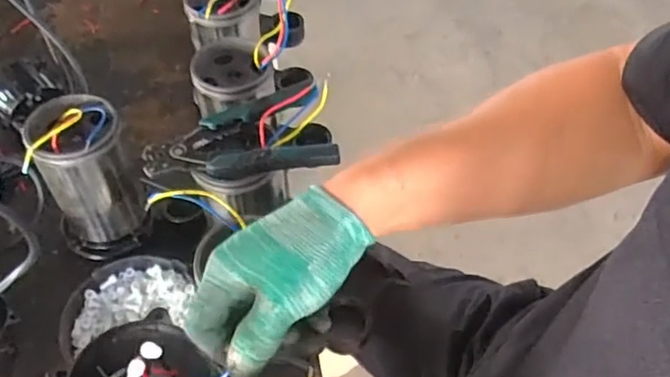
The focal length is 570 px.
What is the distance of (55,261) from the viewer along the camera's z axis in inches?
26.33

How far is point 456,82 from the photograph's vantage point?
6.794 ft

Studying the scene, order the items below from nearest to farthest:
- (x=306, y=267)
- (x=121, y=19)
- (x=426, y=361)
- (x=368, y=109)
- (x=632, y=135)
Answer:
(x=306, y=267), (x=632, y=135), (x=426, y=361), (x=121, y=19), (x=368, y=109)

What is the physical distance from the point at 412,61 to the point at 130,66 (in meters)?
1.385

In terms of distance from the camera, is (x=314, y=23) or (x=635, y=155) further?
(x=314, y=23)

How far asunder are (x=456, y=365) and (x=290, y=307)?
0.983 feet

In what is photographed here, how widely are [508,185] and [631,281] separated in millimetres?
143

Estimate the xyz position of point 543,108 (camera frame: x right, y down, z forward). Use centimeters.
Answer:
(14.1, -5.4, 38.2)

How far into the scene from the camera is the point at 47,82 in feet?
2.497

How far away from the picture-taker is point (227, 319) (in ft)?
1.212

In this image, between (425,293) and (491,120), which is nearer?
(491,120)

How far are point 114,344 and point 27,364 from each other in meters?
0.278

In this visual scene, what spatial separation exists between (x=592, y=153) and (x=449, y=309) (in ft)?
0.935

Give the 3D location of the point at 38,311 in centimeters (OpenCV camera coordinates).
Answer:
(-33.5, 13.8, 63.9)

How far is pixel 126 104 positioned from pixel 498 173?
651mm

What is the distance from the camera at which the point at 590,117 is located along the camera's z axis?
0.382 meters

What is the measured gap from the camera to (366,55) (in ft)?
6.823

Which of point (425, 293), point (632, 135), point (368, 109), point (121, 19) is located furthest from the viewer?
point (368, 109)

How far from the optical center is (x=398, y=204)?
14.90 inches

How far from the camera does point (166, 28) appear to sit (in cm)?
95.4

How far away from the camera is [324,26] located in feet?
6.581

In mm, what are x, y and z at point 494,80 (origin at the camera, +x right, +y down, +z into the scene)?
(593, -402, 2105)

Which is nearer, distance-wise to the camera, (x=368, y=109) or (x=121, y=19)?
(x=121, y=19)
